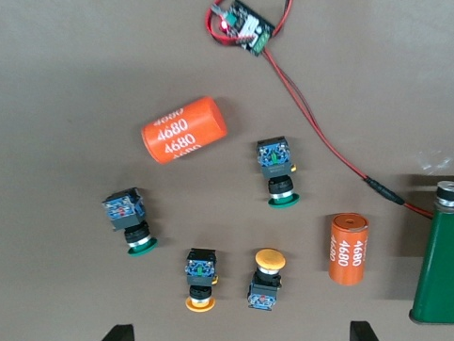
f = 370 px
Would 'it's to the left of the yellow cap @ x=270, y=259' be a correct hint for locating the orange cylinder @ x=196, y=124 in this photo?
Yes.
Two claims: the yellow cap @ x=270, y=259 is to the left of the orange cylinder @ x=196, y=124, or the yellow cap @ x=270, y=259 is to the right of the orange cylinder @ x=196, y=124, from the camera's view. Which direction appears in the false claim: left or right?
Left.
